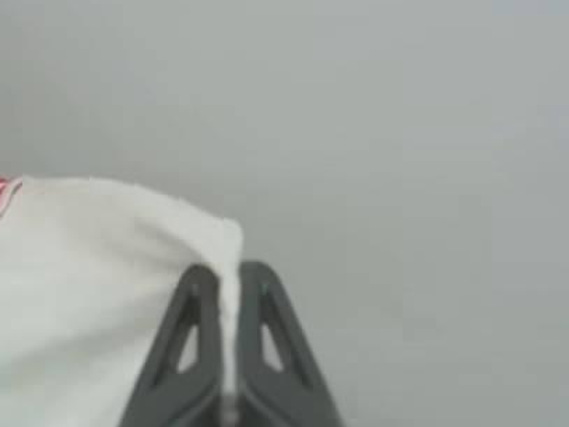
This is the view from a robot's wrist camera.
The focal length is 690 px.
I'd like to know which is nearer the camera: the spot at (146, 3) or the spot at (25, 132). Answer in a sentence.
That's the spot at (146, 3).
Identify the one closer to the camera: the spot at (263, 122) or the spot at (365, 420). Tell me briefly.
Should be the spot at (263, 122).
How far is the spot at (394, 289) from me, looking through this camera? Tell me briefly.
Close to 55.4 centimeters.
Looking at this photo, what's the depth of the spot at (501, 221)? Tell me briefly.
50.2 centimeters.
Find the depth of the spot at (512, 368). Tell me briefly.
56.8 centimeters.
